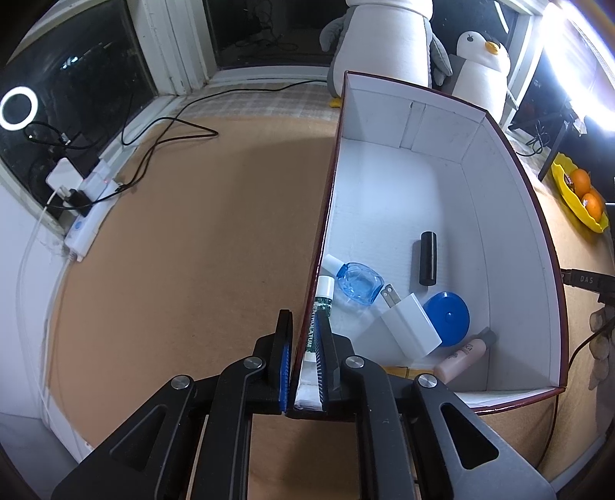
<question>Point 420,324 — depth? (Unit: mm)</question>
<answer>approximately 153 mm</answer>
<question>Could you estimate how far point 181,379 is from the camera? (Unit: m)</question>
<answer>approximately 0.066 m</answer>
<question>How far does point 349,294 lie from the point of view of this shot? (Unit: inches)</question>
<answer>approximately 7.5 in</answer>
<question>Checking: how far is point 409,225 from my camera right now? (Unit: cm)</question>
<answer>approximately 22.9 cm</answer>
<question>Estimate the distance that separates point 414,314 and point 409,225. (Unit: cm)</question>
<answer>approximately 10.8 cm</answer>
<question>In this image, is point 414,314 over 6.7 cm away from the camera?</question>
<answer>yes</answer>
